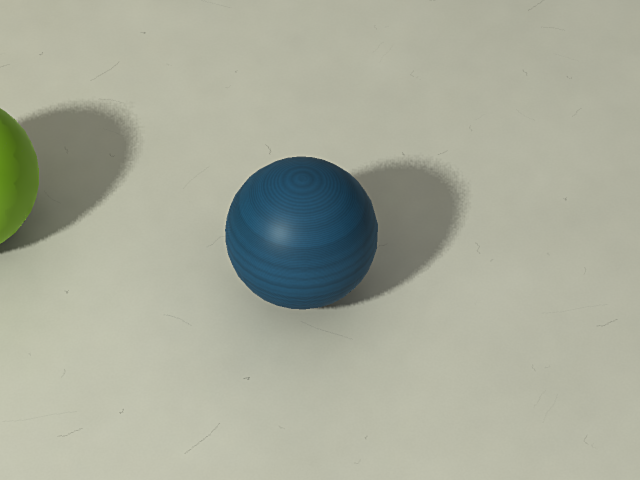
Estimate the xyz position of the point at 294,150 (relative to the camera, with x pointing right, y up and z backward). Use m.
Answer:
(-0.011, 0.037, -0.637)

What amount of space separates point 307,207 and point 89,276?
0.101m

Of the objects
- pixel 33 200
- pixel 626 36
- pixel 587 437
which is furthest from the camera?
pixel 626 36

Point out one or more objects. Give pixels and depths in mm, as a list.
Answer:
- ball (301,233): 537 mm

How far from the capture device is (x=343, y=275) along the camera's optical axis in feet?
1.795

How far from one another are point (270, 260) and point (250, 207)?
21mm

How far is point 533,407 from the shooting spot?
21.56 inches

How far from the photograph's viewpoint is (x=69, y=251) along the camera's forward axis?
0.596 metres

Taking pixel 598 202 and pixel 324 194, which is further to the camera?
pixel 598 202

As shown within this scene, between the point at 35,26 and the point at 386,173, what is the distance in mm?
182

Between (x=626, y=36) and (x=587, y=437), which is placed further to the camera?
(x=626, y=36)

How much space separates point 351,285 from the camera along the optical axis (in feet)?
1.822

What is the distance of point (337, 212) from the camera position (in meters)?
0.541

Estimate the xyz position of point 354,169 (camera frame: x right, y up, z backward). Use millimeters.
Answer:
(14, 29, -630)

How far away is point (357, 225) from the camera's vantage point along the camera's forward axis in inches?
21.49

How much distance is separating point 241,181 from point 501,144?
111 mm

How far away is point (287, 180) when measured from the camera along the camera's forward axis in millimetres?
545

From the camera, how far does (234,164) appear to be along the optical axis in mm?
631
